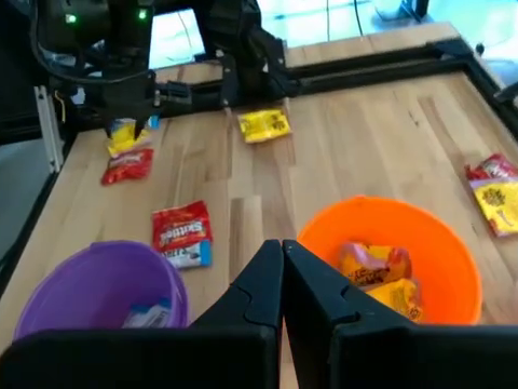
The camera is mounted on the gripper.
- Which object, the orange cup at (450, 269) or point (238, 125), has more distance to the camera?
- As for the orange cup at (450, 269) and point (238, 125), the farther away is point (238, 125).
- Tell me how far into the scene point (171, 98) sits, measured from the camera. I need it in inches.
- The estimated depth of point (171, 98) from the camera is 19.1 in.
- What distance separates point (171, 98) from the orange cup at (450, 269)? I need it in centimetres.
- The 3D distance between point (171, 98) and the orange cup at (450, 269) comes to 39.3 cm.
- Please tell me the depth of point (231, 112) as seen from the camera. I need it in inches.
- From the viewpoint of this photo, point (231, 112) is 25.2 in away.
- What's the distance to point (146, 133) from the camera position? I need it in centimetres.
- From the lens, point (146, 133) is about 64.3 cm away.
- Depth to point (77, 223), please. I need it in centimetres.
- Seen from the camera, point (77, 223) lies at a depth of 52.4 cm.
